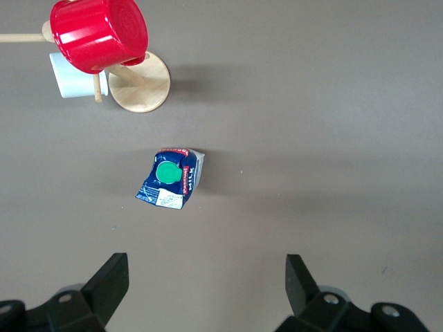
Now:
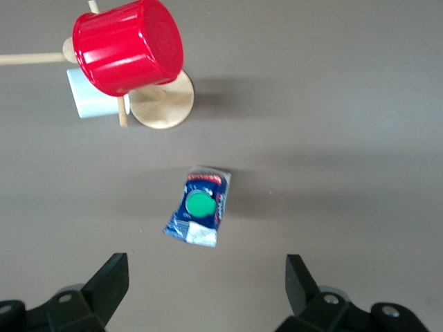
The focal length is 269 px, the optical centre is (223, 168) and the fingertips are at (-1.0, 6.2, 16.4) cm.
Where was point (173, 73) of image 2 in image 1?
[138, 53]
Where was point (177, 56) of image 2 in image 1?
[142, 39]
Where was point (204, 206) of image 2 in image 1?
[172, 174]
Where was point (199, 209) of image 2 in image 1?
[168, 176]
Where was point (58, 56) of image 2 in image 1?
[38, 36]
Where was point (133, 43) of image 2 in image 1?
[101, 26]
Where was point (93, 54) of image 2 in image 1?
[68, 36]
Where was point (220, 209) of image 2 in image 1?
[190, 181]
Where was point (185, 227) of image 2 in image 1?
[156, 194]
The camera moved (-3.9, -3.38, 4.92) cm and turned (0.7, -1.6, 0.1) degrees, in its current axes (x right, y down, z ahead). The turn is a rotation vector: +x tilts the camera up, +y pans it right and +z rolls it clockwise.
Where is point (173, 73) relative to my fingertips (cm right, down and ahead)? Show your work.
Same point in image 1: (138, 53)
Lens distortion: small
Corrected for the turn = (138, 53) rotated by (-0.7, 1.6, -0.1) degrees = (146, 58)
Disparity in x = 146 - 173 = -27 px
Pixels from centre = 146 - 223 = -77 px
Depth = (focal length · move right - pixels from centre · move ahead) / disparity = (269 · (-3.9) - (-77) · 4.92) / (-27) = (-1049.1 - (-378.84)) / (-27) = -670.26 / (-27) = 24.8 cm
Right of the camera = (x - centre x) · depth / focal length = (173 - 223) · 24.8 / 269 = -4.6 cm
Down from the camera = (y - centre y) · depth / focal length = (73 - 168) · 24.8 / 269 = -8.8 cm
From the fingertips = (right, down, depth) - fingertips = (-4.6, -8.8, 24.8) - (-1.0, 6.2, 16.4) = (-3.6, -15.0, 8.4) cm
Between the fingers? no
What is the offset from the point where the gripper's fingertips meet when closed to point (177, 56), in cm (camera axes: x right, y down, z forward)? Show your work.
Same point in image 1: (142, 39)
Lens distortion: small
Corrected for the turn = (142, 39) rotated by (-0.7, 1.6, -0.1) degrees = (150, 44)
Disparity in x = 150 - 177 = -27 px
Pixels from centre = 150 - 223 = -73 px
Depth = (focal length · move right - pixels from centre · move ahead) / disparity = (269 · (-3.9) - (-73) · 4.92) / (-27) = (-1049.1 - (-359.16)) / (-27) = -689.94 / (-27) = 25.6 cm
Right of the camera = (x - centre x) · depth / focal length = (177 - 223) · 25.6 / 269 = -4.4 cm
Down from the camera = (y - centre y) · depth / focal length = (56 - 168) · 25.6 / 269 = -10.7 cm
From the fingertips = (right, down, depth) - fingertips = (-4.4, -10.7, 25.6) - (-1.0, 6.2, 16.4) = (-3.4, -16.9, 9.2) cm
Between the fingers? no
